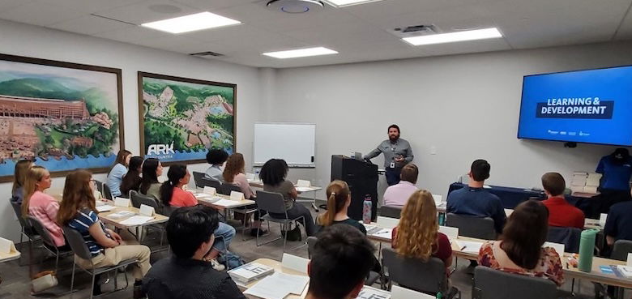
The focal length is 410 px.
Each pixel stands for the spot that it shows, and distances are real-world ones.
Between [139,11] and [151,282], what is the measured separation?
11.6 ft

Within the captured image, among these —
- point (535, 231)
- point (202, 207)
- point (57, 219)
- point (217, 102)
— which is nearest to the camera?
point (202, 207)

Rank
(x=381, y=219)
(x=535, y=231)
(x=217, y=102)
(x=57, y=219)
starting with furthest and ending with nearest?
(x=217, y=102) > (x=381, y=219) > (x=57, y=219) > (x=535, y=231)

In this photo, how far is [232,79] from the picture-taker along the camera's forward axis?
836 centimetres

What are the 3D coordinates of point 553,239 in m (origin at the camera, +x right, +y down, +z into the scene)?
(2.07, 0.80, 3.75)

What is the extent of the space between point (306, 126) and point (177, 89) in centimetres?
276

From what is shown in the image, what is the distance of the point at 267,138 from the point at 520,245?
656 centimetres

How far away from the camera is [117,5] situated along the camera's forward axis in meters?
4.15

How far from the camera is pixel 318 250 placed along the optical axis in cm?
141

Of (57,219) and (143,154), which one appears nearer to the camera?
(57,219)

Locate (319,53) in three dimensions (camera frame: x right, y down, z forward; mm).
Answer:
(28, -1620, 7096)

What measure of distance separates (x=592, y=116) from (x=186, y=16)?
5.20m

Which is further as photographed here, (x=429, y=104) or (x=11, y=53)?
(x=429, y=104)

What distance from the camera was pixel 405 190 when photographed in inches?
190

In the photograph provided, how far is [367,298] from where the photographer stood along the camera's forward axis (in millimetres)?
2191

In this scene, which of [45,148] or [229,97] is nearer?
[45,148]

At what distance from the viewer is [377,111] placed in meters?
8.08

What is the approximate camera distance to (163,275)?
5.95ft

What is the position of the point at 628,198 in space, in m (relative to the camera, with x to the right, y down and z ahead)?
(3.74, 0.62, 5.29)

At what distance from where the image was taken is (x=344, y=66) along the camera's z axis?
27.4ft

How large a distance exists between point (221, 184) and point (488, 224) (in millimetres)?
3566

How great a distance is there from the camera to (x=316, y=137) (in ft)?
28.8

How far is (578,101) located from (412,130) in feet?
8.60
